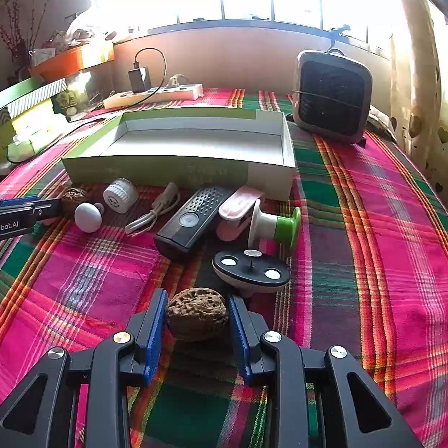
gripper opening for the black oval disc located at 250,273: 0.041 metres
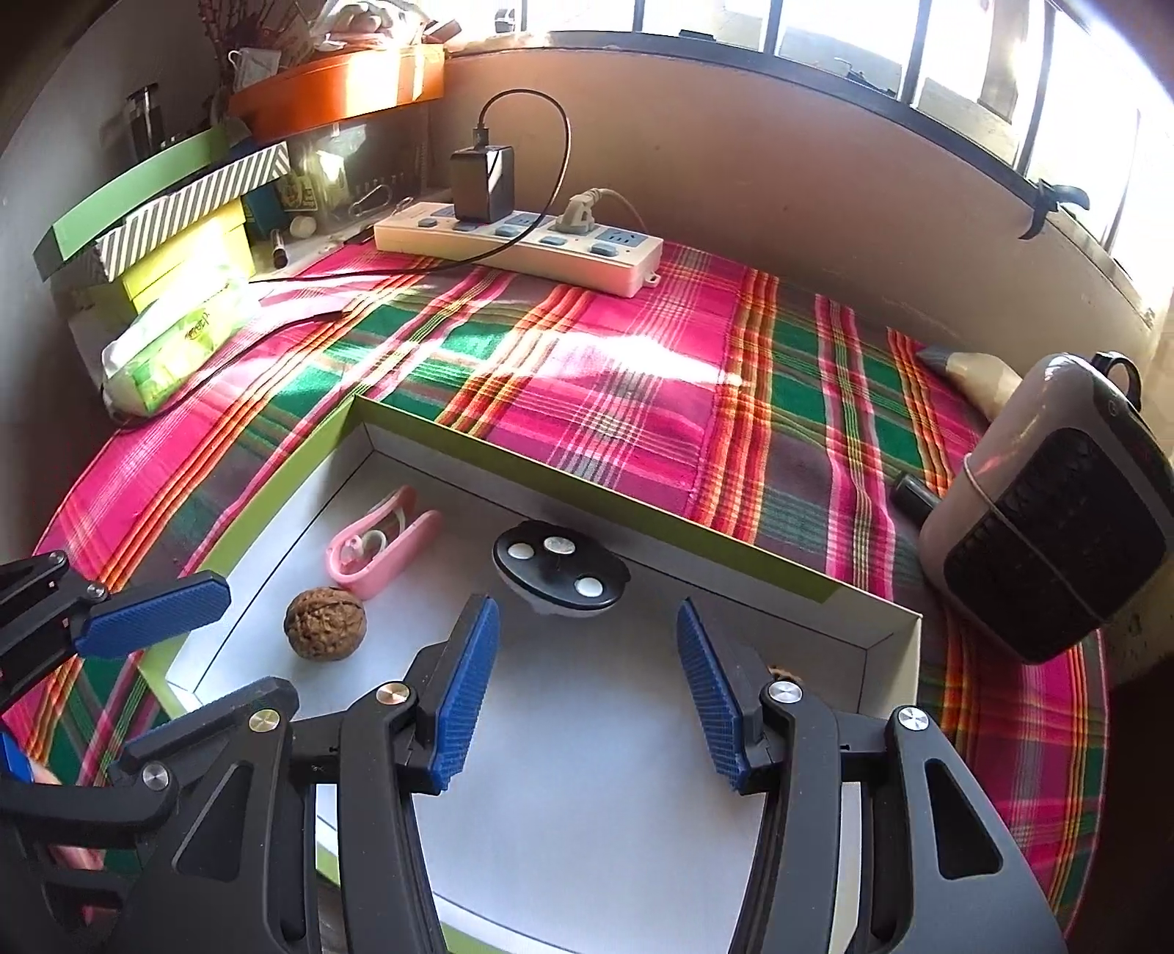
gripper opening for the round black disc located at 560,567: 0.045 metres
